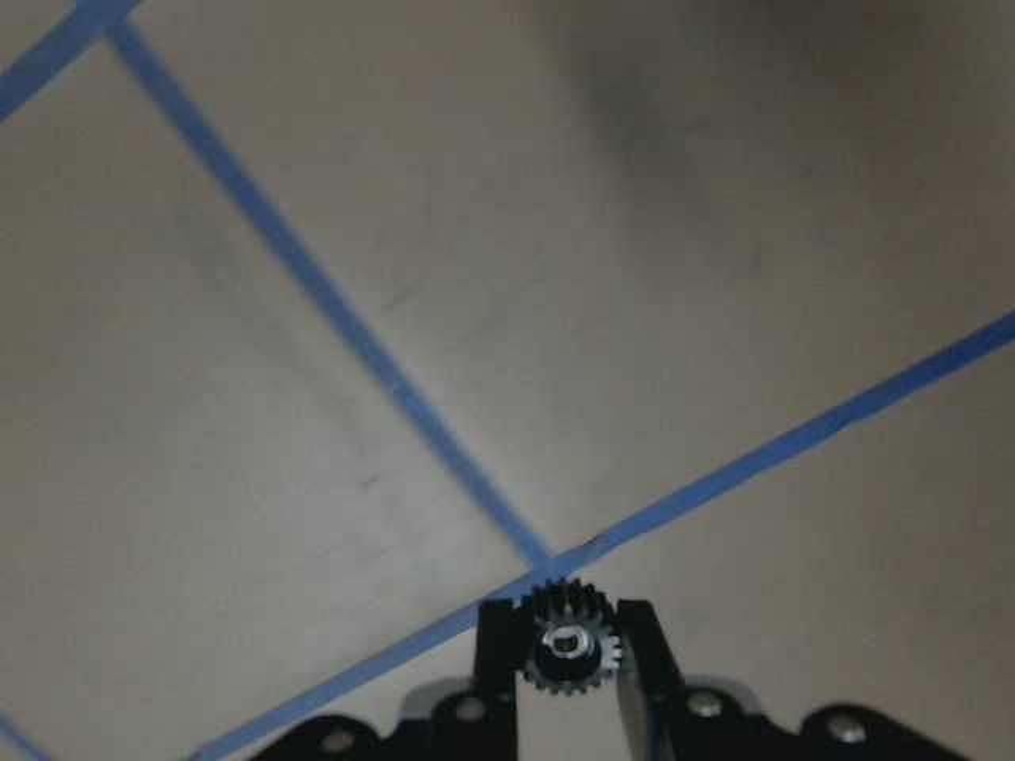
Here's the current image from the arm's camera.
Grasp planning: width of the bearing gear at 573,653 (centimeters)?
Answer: 1.6 centimeters.
